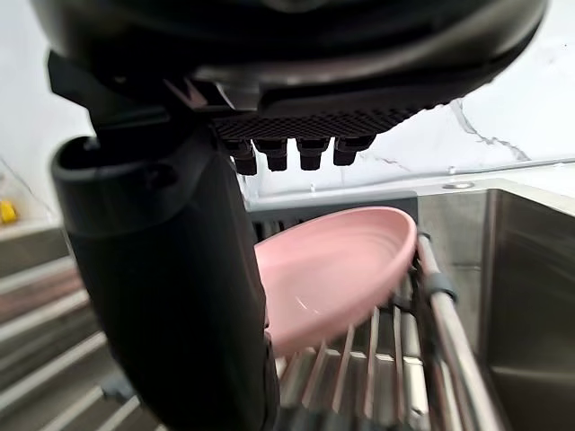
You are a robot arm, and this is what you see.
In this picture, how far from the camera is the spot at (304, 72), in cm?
4.5
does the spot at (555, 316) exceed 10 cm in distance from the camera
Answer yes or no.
Yes.
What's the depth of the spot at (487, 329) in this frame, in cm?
28.3
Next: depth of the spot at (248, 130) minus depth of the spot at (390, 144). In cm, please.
-36.0
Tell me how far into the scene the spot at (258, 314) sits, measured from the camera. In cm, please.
6.8
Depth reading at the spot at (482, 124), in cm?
38.6
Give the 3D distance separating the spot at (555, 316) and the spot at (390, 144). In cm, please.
30.6
